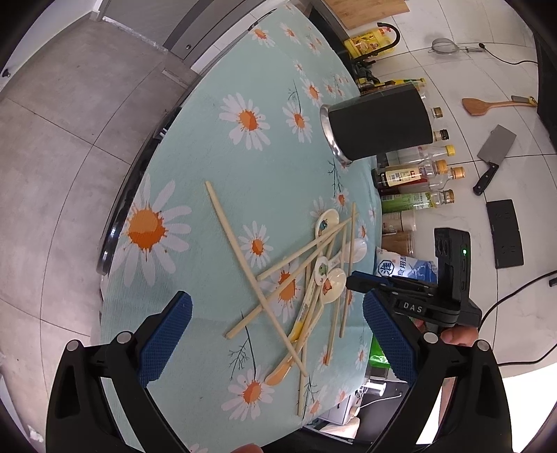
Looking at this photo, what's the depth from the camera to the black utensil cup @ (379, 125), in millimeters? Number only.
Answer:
261
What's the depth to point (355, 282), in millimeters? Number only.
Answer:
248
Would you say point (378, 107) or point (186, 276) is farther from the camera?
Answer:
point (378, 107)
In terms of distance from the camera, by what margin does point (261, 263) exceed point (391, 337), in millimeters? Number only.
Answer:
100
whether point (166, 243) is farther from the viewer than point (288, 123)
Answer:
No
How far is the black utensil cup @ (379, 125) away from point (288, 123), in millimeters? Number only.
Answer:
140
